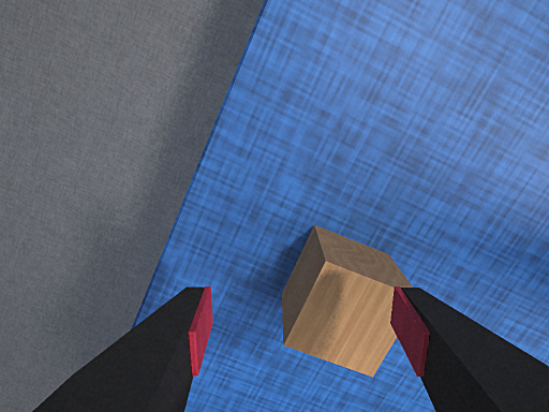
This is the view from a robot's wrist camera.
the cube near (341, 302) camera depth	186 millimetres
front-most of point (174, 199), point (267, 268)	Point (267, 268)
camera range to point (303, 144)	216 millimetres
the cube near (341, 302) to point (460, 303) straight line	113 millimetres
